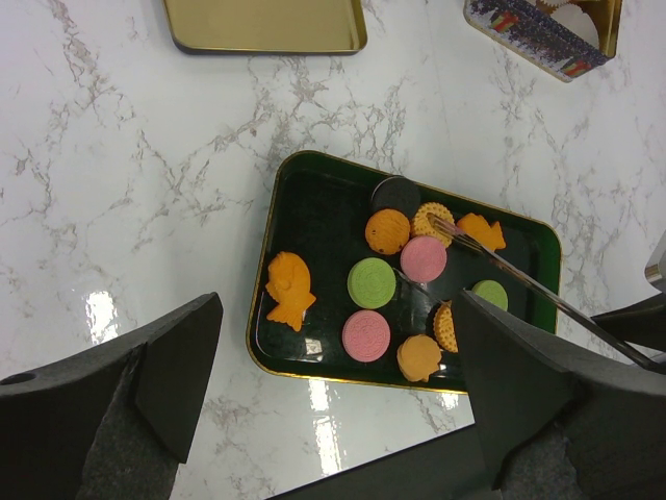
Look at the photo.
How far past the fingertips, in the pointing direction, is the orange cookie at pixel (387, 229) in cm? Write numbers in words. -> sixteen centimetres
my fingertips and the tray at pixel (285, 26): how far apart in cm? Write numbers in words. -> thirty-one centimetres
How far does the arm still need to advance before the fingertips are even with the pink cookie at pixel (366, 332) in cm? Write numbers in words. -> nine centimetres
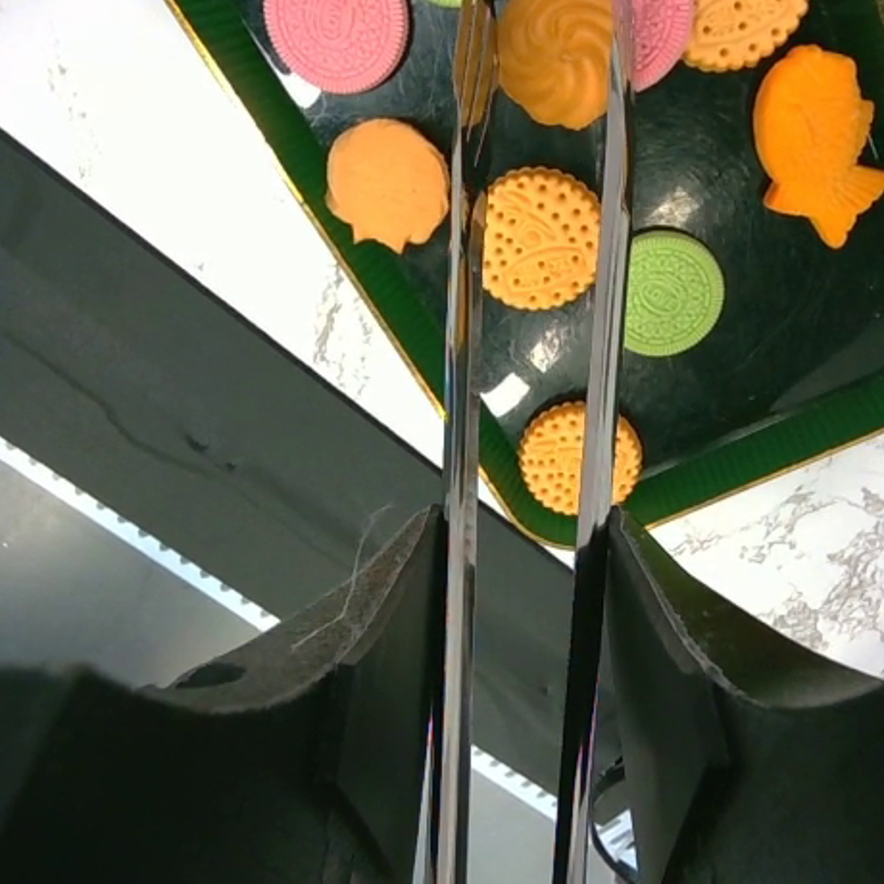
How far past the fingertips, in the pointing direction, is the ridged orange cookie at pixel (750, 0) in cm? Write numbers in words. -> fifteen centimetres
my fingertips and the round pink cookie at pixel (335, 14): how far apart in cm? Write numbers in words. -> eighteen centimetres
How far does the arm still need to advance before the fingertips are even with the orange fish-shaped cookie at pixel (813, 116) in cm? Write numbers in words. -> thirteen centimetres
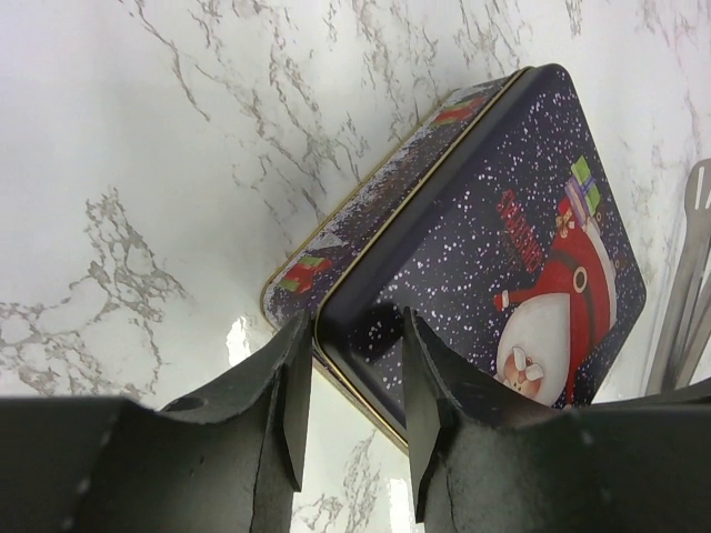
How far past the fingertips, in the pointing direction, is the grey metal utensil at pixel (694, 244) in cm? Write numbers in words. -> twenty centimetres
